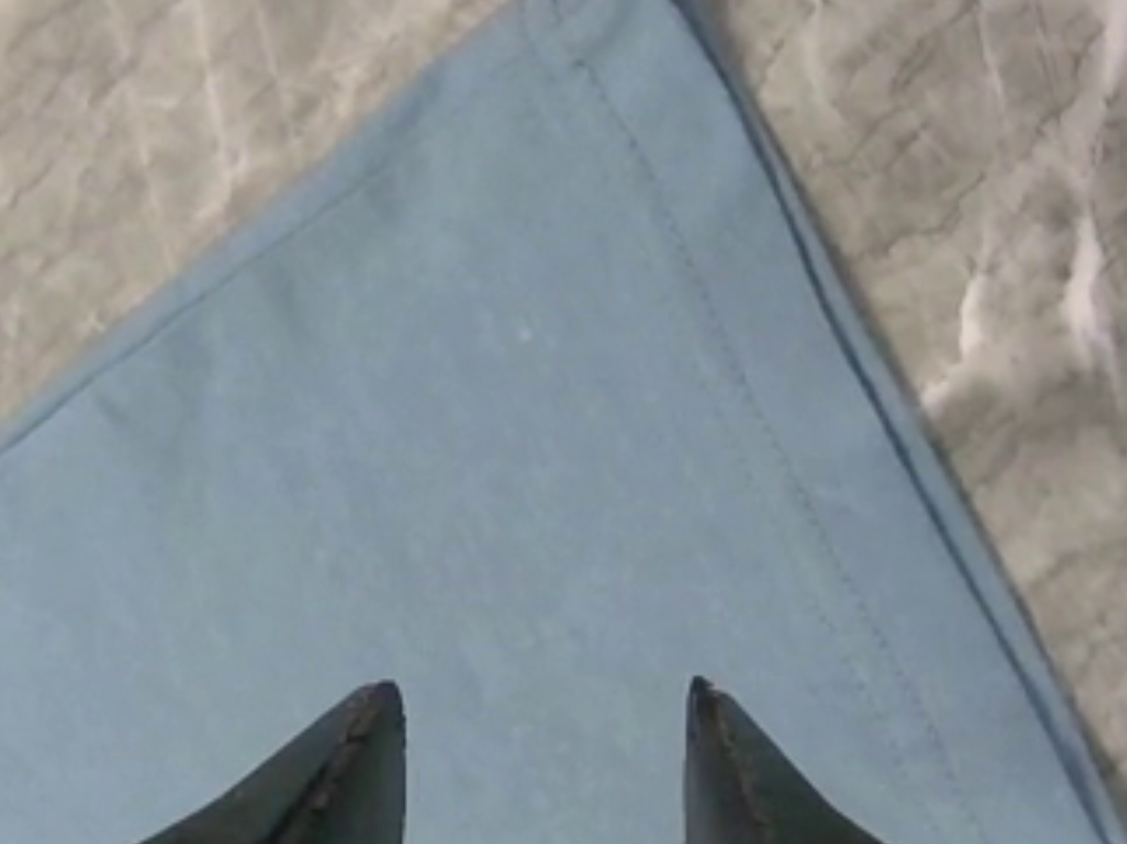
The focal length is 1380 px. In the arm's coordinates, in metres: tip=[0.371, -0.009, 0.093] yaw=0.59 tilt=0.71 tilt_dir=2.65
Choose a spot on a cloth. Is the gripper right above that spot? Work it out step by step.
Cloth: pixel (526, 429)
Where the gripper would land: (751, 548)
Offset right in the image ≈ -0.039 m
Offset up in the image ≈ 0.018 m
Image right, in the arm's axes = (cos(yaw), sin(yaw)) = (cos(0.59), sin(0.59)) = (0.831, 0.556)
Image up, in the arm's axes = (-sin(yaw), cos(yaw)) = (-0.556, 0.831)
Move = offset right × image right + offset up × image up = -0.039 × (0.831, 0.556) + 0.018 × (-0.556, 0.831) = (-0.042, -0.007) m
New position = tip + move = (0.371, -0.009) + (-0.042, -0.007) = (0.329, -0.016) m
Distance to move = √((-0.042)² + (-0.007)²) = 0.043 m
Lined up (within 0.02 m)? 0.043 ≥ 0.02, so no
